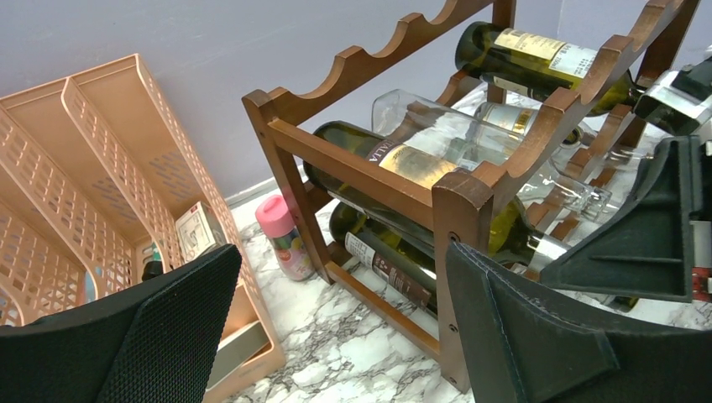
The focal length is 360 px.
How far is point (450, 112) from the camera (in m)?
0.399
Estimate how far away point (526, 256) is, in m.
0.277
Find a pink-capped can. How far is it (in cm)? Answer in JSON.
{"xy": [281, 239], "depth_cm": 43.8}
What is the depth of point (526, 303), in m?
0.085
